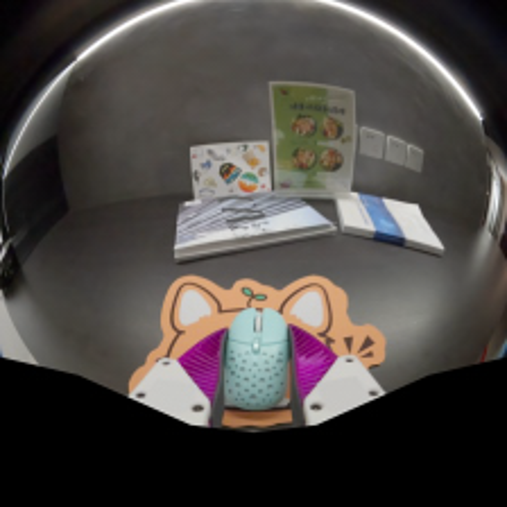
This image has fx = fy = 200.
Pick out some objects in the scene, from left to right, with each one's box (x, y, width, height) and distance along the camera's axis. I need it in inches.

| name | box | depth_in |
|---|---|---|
| white and blue book | [174, 192, 163, 71] | 14.8 |
| green food menu | [269, 81, 86, 116] | 15.1 |
| white and blue book | [335, 192, 109, 64] | 15.1 |
| white wall socket | [360, 127, 25, 31] | 17.7 |
| white wall socket | [385, 136, 22, 29] | 17.6 |

